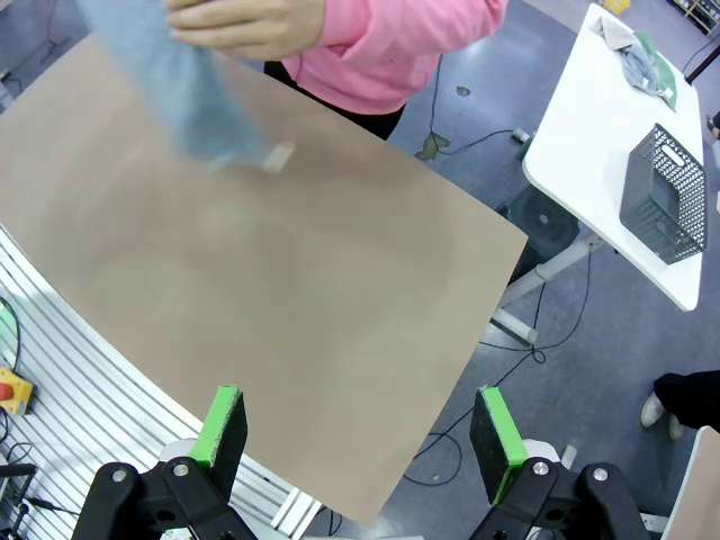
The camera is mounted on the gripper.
In this photo, of the spot at pixel (388, 284) and the spot at pixel (595, 218), the more distant one is the spot at pixel (595, 218).
A straight line from the spot at pixel (551, 322) to the spot at pixel (595, 218) would be 99 centimeters long.
The distance between the lens and the spot at pixel (357, 281) is 66 centimeters.
From the viewpoint of this photo, the spot at pixel (551, 322) is 169 centimeters away.
Measured from the camera, the spot at pixel (296, 170) is 71 centimeters away.
Straight-line distance, the spot at pixel (296, 170) to the spot at pixel (531, 27): 279 centimeters.
